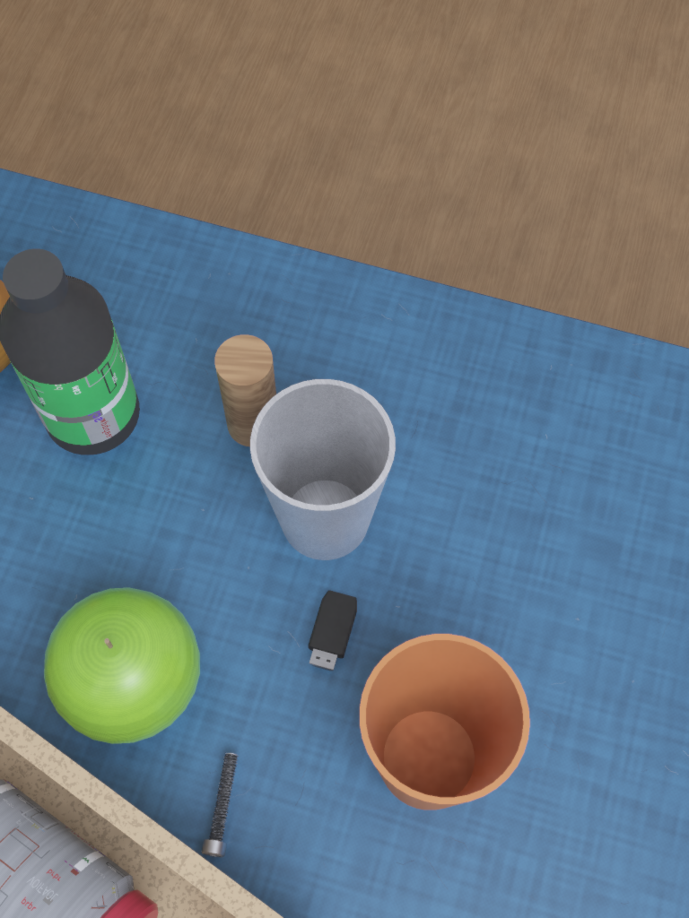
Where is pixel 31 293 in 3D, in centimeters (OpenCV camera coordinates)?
(-15.5, -8.2, 59.2)

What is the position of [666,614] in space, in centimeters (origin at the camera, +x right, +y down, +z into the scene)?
(18.5, 9.0, 68.7)

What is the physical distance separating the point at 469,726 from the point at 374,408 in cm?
18.1

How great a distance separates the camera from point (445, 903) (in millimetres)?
623

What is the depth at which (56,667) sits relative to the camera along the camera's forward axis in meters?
0.608

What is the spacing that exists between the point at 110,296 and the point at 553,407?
29.2 cm

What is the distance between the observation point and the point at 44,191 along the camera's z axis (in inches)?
31.74

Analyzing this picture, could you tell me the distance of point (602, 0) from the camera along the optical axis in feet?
5.575

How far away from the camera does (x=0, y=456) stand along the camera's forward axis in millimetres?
726

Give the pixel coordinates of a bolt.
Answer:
(221, 809)

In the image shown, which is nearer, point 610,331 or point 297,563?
point 297,563

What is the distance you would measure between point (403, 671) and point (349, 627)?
86 mm

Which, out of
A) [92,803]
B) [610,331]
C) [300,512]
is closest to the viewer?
[92,803]

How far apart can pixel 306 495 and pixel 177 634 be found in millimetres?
133

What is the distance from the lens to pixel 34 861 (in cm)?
55.3

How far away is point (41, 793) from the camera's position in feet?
2.107

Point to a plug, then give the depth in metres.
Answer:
[332,629], 0.673 metres

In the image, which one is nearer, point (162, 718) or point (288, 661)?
point (162, 718)

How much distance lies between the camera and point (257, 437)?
24.21 inches
